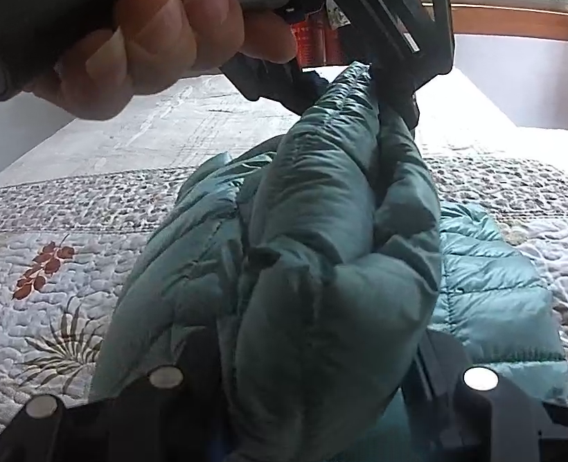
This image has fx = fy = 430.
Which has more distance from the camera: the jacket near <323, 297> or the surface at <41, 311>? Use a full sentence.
Out of the surface at <41, 311> and the jacket near <323, 297>, the one further from the camera is the surface at <41, 311>.

